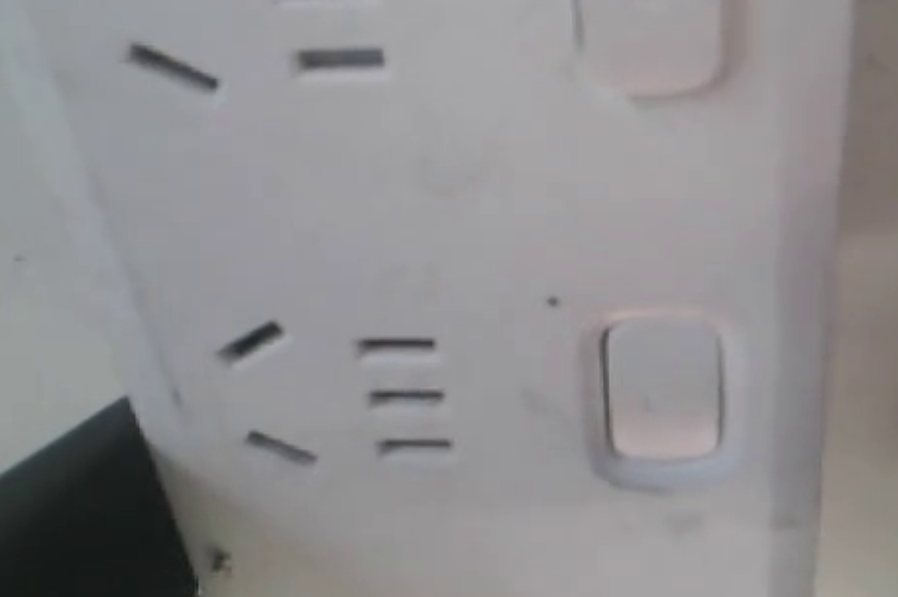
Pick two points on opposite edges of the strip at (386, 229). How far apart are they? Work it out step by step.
Real size ≈ 6.7 cm
Edges: (73, 229), (834, 229)
Size in the image = 834 − 73 = 761 px
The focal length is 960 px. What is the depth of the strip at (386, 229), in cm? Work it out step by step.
Depth = focal length × real size ÷ size in the image = 960 × 6.7 ÷ 761 = 8.5 cm
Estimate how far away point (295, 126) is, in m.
0.080
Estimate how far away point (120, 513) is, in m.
0.097
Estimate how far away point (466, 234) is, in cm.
8.3
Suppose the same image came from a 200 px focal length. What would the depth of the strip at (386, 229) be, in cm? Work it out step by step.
Depth = focal length × real size ÷ size in the image = 200 × 6.7 ÷ 761 = 1.8 cm
